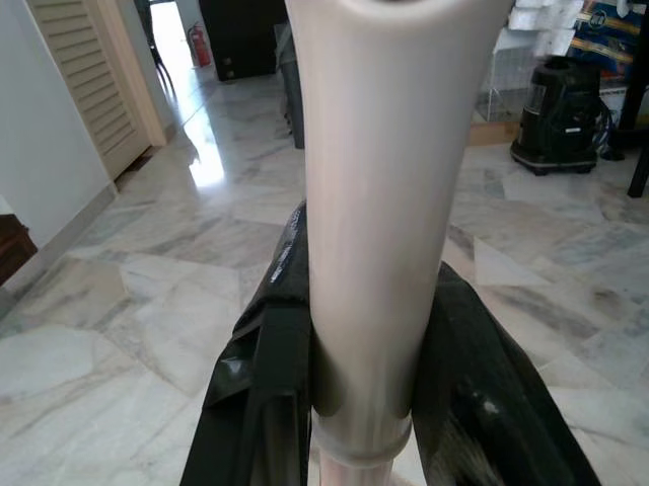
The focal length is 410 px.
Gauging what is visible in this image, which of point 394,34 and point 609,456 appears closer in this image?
point 394,34

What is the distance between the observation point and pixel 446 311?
0.07 m

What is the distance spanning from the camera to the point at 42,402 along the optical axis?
3.368 ft

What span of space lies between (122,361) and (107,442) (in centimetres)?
23.7

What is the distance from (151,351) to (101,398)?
0.16 metres

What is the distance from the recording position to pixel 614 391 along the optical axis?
87.4 centimetres

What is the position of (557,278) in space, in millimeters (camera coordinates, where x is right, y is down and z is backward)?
(650, 99, -1152)

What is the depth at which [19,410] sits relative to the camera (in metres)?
1.01

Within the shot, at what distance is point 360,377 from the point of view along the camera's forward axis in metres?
0.07

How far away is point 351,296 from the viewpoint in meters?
0.06

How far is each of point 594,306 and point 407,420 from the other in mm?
1187

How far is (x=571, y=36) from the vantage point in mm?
1496

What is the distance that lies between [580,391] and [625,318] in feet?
0.88

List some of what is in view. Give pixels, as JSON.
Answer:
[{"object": "cream broom handle", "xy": [381, 201]}]

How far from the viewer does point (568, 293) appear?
1.10 meters

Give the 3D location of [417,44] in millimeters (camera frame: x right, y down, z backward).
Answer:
(12, -27, -56)

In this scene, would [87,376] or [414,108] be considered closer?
[414,108]

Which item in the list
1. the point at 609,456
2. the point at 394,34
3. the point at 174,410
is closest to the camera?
the point at 394,34
